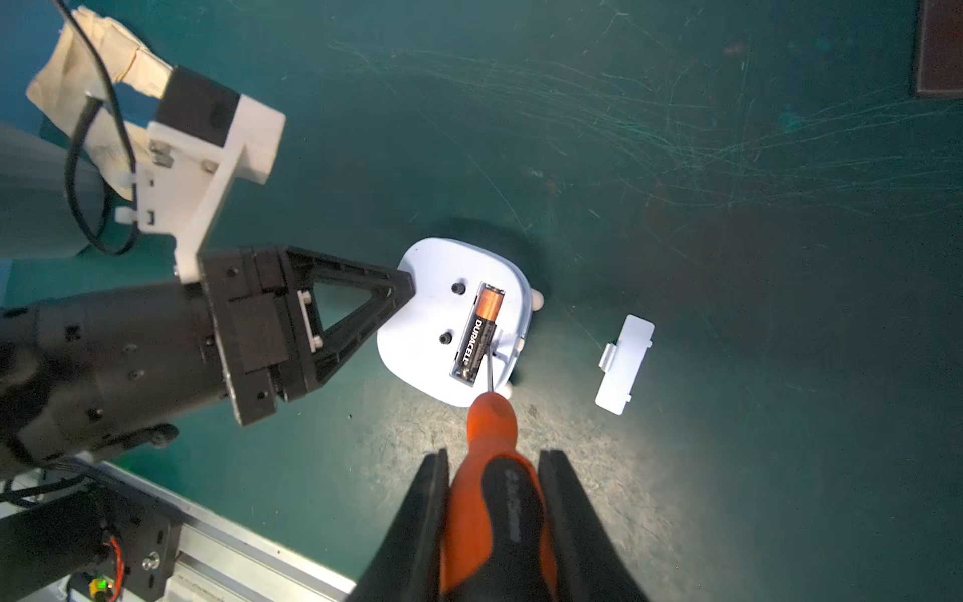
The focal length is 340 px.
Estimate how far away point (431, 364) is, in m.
0.210
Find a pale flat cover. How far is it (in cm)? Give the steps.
Pixel: (625, 364)
Opposite edges: (604, 409), (639, 317)
Size in pixels = √((639 - 604)² + (409 - 317)²) = 98 px
Real size ≈ 5.8 cm
Distance = focal length · real size / size in pixels = 340 · 5.8 / 98 = 20.1 cm
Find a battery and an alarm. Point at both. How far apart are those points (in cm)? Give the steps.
Battery: pixel (478, 333), depth ≈ 20.1 cm
Alarm: pixel (433, 324), depth ≈ 21.2 cm
Gap across the image ≈ 2.8 cm
Depth gap = 21.2 - 20.1 = 1.1 cm
Straight-line distance = √(gap across the image² + depth gap²) = √(2.8² + 1.1²) = 3.0 cm
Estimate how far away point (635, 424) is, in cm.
20.8
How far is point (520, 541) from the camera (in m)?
0.063
